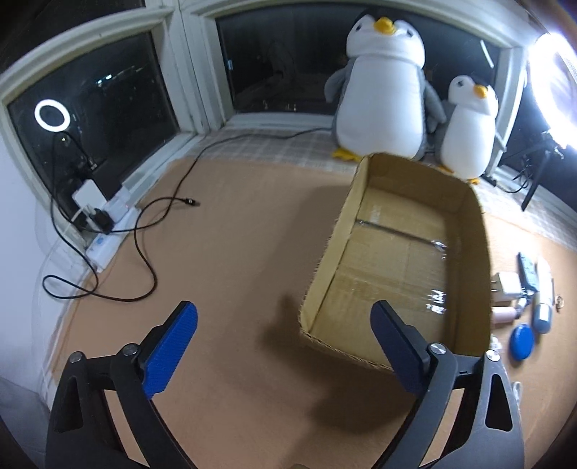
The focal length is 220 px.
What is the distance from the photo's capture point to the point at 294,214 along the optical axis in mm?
302

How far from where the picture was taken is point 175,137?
0.476 metres

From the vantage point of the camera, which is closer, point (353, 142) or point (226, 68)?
point (353, 142)

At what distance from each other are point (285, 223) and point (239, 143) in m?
0.272

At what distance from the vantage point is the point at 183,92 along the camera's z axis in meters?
0.412

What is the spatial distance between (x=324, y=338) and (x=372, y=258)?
108 millimetres

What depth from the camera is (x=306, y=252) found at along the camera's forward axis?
0.864 feet

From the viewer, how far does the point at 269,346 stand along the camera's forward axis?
0.199 meters

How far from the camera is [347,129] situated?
34.3 cm

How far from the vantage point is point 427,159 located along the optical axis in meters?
0.375

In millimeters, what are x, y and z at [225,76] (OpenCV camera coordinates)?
(-149, -412, 435)

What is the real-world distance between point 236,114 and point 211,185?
0.296 metres

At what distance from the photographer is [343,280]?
0.228 m

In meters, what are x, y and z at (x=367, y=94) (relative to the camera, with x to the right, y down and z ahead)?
(0.133, -0.233, 0.282)

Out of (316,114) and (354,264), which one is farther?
(316,114)

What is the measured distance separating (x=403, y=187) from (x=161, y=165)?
0.482 m

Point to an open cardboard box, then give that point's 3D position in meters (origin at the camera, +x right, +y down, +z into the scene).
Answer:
(468, 260), at (0.223, 0.024, 0.200)

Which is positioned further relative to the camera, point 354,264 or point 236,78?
point 236,78
